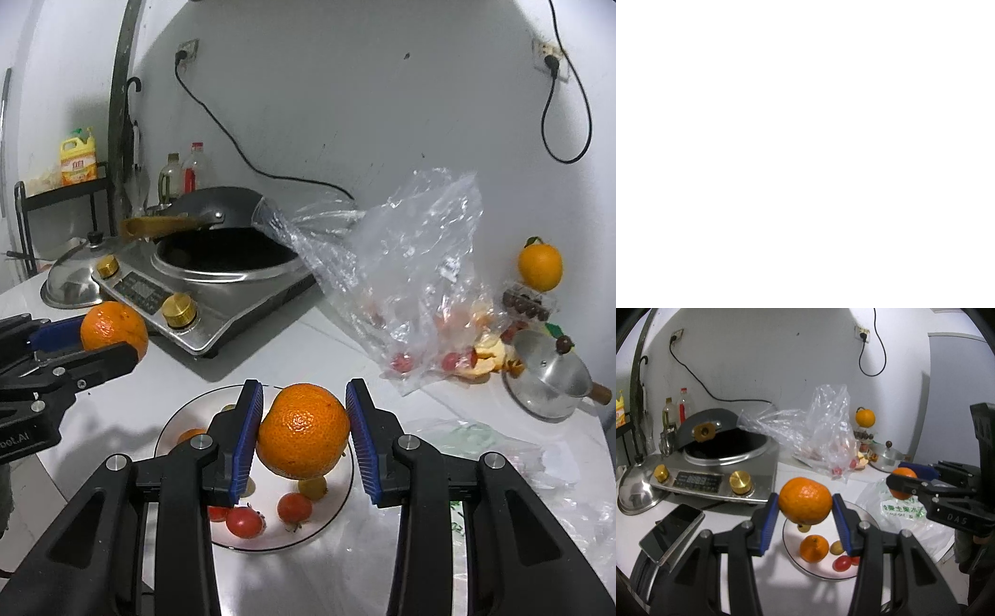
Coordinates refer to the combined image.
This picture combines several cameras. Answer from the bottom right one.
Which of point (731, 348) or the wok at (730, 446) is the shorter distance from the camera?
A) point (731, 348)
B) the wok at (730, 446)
B
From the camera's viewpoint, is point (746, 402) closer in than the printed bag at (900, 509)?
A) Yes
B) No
B
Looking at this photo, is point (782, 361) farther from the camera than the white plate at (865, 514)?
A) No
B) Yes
B
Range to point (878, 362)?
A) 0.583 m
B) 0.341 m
A
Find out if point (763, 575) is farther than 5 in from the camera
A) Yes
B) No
A
